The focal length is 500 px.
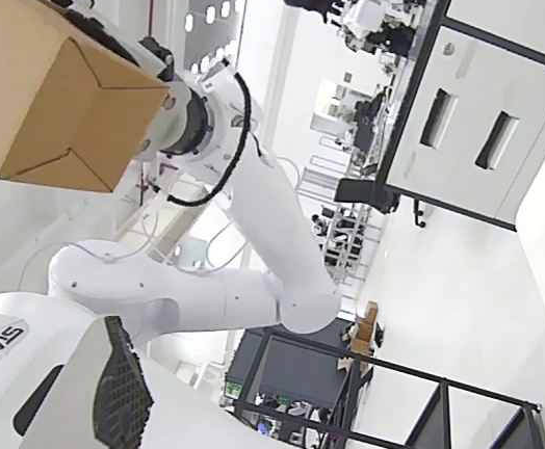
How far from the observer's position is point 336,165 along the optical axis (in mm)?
6167

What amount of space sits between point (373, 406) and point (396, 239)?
228.4 centimetres

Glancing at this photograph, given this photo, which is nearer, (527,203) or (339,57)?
(527,203)

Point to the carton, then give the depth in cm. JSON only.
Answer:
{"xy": [30, 82], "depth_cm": 27.2}

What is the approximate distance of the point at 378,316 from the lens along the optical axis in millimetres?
5460

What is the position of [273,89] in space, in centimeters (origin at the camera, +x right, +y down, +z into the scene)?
(0.8, -170.7, 671.2)

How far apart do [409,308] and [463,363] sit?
1635mm

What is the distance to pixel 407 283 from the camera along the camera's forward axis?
473.6 cm

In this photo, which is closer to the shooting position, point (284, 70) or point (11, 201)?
point (11, 201)

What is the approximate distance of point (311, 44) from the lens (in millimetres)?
6038

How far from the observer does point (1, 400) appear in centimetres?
38.5

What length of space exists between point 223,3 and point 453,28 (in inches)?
254.81

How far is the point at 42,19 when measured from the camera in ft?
0.887

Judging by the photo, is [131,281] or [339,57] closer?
[131,281]

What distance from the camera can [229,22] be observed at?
22.691ft

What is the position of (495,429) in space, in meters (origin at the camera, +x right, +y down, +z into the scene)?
(0.971, 0.916, 2.020)

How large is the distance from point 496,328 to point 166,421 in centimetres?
235.0

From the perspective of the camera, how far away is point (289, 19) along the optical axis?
6.110 m
